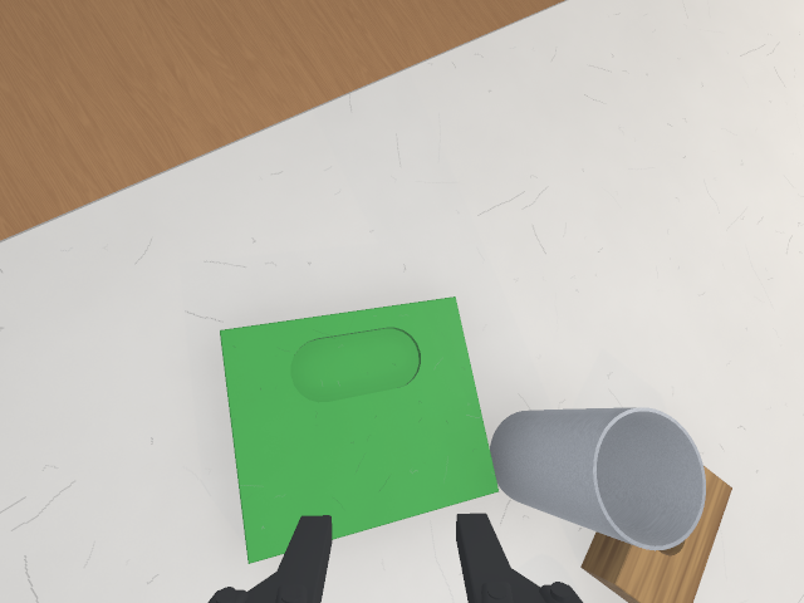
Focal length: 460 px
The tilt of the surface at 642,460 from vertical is 0 deg.
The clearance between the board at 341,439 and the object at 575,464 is 0.5 cm.
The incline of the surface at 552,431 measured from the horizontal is 90 deg.
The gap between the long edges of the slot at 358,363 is 3.0 cm.
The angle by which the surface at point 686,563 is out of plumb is 90 deg.
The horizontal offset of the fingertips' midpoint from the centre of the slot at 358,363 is 5.7 cm.
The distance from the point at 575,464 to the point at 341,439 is 9.9 cm.
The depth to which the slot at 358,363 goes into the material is 0.3 cm.
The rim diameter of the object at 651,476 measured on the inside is 4.6 cm.
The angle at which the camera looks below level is 70 deg.
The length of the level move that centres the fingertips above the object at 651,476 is 9.7 cm.
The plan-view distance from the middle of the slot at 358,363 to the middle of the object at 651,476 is 10.7 cm.
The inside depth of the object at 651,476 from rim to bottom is 8.2 cm.
